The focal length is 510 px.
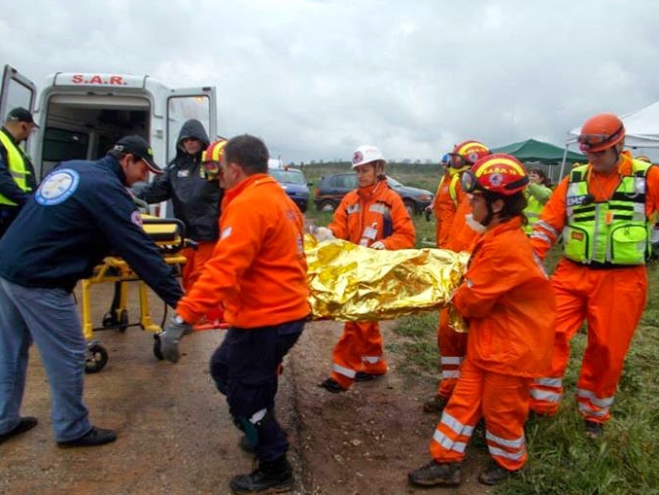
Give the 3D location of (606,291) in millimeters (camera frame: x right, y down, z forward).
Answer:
(1699, 268, 3150)

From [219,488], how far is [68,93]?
603 cm

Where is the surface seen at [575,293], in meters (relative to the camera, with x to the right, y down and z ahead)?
(1.56, 0.29, 3.26)

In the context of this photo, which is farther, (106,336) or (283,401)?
(106,336)

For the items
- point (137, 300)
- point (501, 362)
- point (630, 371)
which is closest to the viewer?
point (501, 362)

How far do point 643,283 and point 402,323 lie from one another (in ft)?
9.66

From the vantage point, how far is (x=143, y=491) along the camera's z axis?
269cm

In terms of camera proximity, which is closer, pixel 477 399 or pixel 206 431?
pixel 477 399

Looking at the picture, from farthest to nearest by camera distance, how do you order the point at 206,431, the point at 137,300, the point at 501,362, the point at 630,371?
the point at 137,300 > the point at 630,371 > the point at 206,431 > the point at 501,362

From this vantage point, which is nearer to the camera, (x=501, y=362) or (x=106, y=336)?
(x=501, y=362)

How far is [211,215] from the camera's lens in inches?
185

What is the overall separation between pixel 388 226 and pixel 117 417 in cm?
237

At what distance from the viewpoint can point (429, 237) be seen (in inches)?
515

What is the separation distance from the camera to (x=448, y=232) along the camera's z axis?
16.4 feet

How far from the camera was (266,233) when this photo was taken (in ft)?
7.91

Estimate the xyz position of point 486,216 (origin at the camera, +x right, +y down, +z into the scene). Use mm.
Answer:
(841, -166, 2756)

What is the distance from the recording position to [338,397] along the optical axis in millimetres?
3946

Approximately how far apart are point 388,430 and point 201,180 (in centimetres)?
274

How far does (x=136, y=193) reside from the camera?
4923 mm

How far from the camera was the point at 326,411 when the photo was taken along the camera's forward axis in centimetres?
370

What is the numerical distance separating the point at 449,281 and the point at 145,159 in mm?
1988

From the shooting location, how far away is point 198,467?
2.92 m

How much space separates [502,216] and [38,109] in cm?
651
